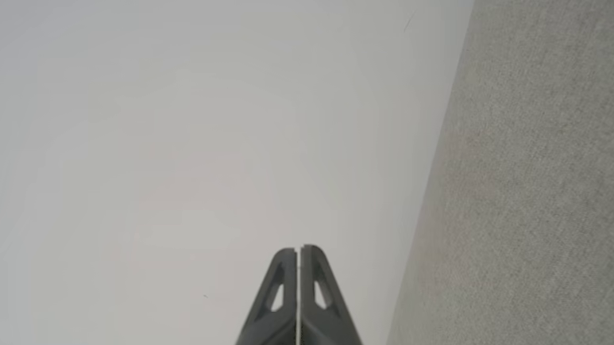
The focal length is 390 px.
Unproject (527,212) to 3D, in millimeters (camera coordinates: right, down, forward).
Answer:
(132, 24, 240)

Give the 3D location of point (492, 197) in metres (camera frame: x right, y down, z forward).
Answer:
(0.130, 0.018, 0.284)

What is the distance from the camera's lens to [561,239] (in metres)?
0.209

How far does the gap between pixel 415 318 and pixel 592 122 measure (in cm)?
31.0

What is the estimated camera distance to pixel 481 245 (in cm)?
29.6

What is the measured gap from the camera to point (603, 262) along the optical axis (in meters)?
0.181

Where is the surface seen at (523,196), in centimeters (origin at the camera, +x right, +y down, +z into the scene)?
(13.2, 1.5, 24.5)

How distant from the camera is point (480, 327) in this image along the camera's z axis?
11.30 inches

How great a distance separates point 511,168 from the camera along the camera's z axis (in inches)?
10.28

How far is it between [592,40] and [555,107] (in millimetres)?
37

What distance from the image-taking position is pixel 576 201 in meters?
0.200

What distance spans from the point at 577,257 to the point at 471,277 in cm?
11.9

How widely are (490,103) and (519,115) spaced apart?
0.044 metres

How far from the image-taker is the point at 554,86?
8.86 inches

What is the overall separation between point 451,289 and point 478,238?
71 mm

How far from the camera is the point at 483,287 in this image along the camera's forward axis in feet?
0.938

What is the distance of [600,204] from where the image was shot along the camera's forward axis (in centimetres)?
18.5
